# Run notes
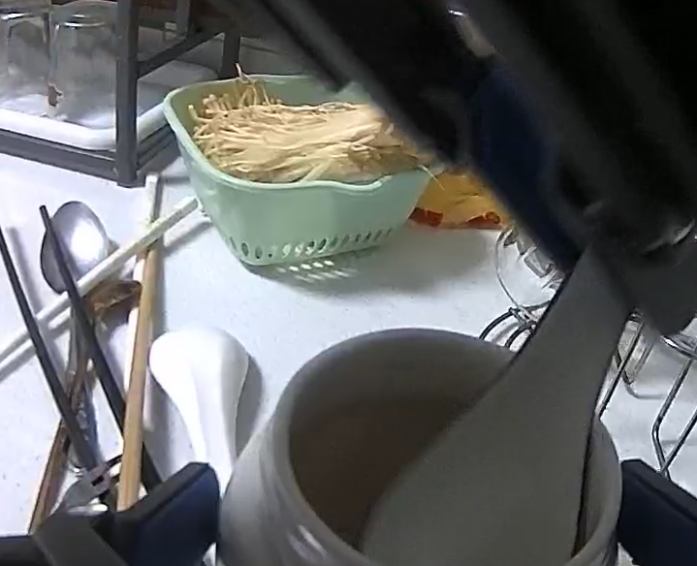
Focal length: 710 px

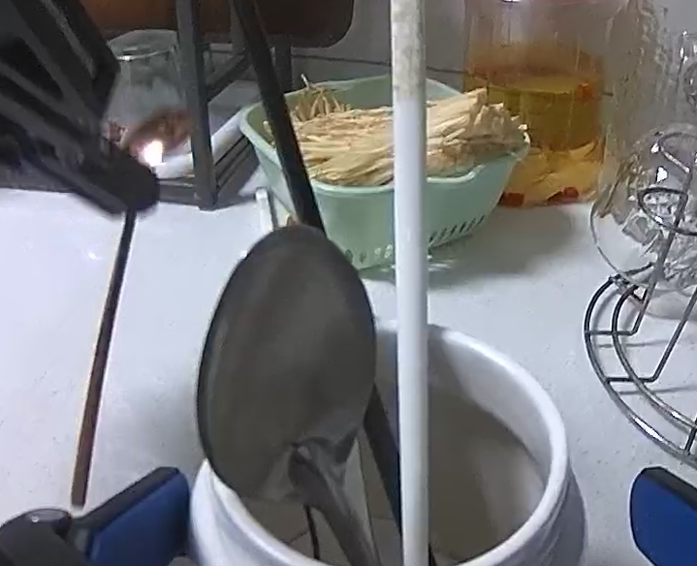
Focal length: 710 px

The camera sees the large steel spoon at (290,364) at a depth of 10.7 centimeters.
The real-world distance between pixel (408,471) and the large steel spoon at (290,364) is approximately 4.9 centimeters.
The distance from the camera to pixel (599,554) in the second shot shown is 24.1 centimeters.
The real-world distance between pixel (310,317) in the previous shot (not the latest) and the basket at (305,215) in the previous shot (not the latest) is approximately 5.0 centimeters.
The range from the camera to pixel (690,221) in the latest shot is 31.1 centimeters.
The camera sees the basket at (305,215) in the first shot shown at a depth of 34.8 centimeters.
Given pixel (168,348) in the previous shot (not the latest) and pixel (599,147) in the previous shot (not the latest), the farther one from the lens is pixel (168,348) in the previous shot (not the latest).
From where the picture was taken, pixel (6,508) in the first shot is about 23.8 centimeters away.
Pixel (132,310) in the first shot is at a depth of 33.3 centimeters.
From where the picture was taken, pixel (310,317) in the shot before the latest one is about 35.5 centimeters away.
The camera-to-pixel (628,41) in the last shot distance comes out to 39.9 centimeters.
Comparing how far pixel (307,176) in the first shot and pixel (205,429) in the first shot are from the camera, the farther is pixel (307,176) in the first shot.
